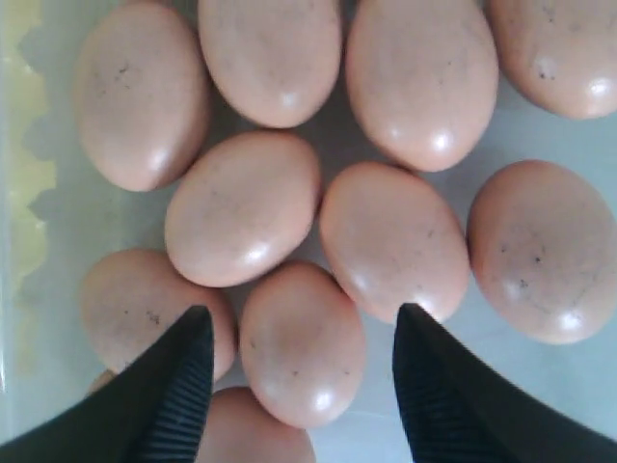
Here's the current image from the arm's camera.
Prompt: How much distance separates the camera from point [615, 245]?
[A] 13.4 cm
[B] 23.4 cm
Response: A

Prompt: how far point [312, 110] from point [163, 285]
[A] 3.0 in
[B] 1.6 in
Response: A

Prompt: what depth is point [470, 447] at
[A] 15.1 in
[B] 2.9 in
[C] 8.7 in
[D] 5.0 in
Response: B

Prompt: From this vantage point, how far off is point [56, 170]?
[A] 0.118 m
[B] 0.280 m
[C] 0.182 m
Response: C

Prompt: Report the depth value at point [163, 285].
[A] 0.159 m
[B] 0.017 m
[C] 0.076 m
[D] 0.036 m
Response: A

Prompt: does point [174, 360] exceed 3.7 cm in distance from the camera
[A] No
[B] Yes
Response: B

